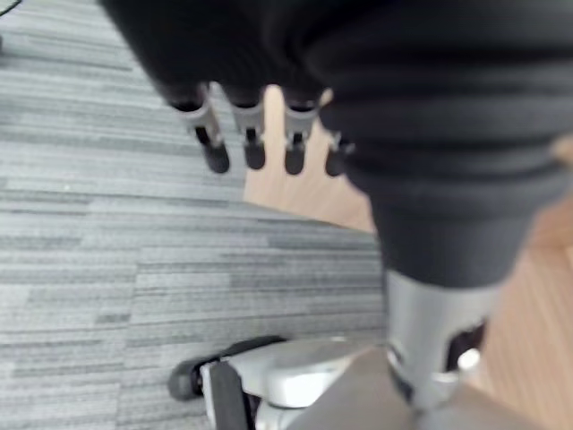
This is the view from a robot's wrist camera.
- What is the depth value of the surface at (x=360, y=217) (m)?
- 0.487 m
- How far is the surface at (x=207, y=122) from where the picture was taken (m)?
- 0.123 m
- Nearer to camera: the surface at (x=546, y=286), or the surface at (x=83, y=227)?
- the surface at (x=83, y=227)
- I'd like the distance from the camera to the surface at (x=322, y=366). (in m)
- 0.192 m
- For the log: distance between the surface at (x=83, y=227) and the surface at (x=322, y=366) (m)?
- 0.473 m
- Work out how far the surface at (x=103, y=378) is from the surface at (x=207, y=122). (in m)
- 0.447 m
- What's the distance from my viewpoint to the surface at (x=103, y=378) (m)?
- 0.390 m
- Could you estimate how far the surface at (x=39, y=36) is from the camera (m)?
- 0.599 m
